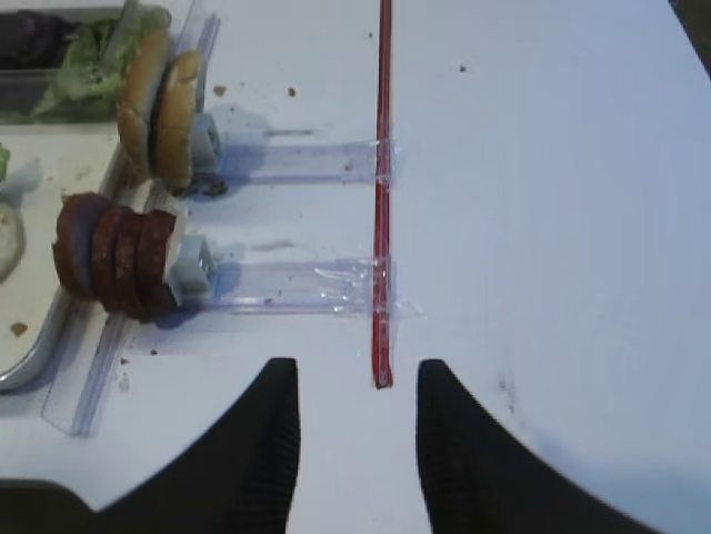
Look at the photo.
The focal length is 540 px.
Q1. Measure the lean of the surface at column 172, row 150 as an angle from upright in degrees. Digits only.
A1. 10

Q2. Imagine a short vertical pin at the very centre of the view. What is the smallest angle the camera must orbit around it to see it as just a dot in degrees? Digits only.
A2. 34

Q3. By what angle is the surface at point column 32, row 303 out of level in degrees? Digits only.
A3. 1

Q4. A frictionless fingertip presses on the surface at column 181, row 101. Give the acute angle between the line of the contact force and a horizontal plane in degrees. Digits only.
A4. 62

